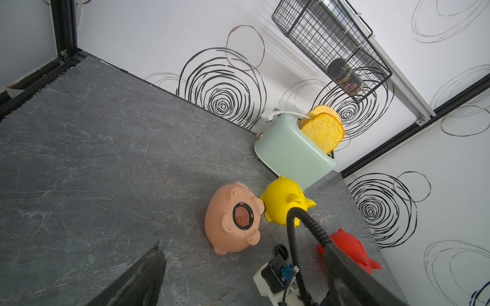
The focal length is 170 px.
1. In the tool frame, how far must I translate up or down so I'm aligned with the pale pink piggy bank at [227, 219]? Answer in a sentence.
The up/down offset of the pale pink piggy bank at [227, 219] from the tool axis, in the end effector's frame, is 5.0 in down.
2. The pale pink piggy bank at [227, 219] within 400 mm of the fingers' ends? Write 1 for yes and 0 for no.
1
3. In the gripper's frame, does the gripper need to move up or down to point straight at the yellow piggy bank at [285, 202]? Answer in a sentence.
In the gripper frame, pointing straight at the yellow piggy bank at [285, 202] requires the gripper to move down.
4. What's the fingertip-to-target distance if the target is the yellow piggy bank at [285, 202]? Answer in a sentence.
The gap between the jaw tips and the yellow piggy bank at [285, 202] is about 13.0 in.
